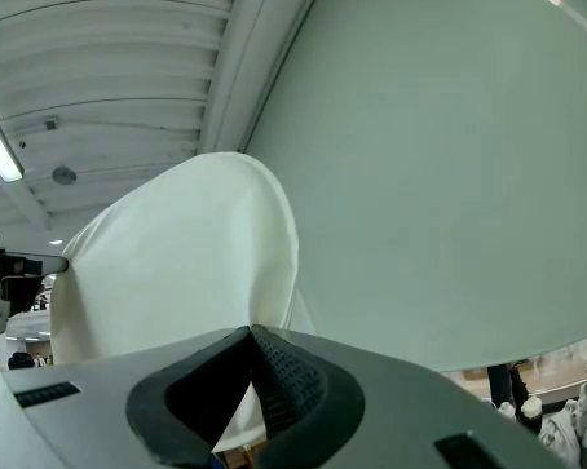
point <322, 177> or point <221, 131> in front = Point <322, 177>.
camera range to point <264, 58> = 94.9cm.
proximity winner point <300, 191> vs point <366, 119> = Point <366, 119>.
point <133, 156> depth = 130.6cm.
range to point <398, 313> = 74.3cm.
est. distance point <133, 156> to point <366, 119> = 182.5cm.
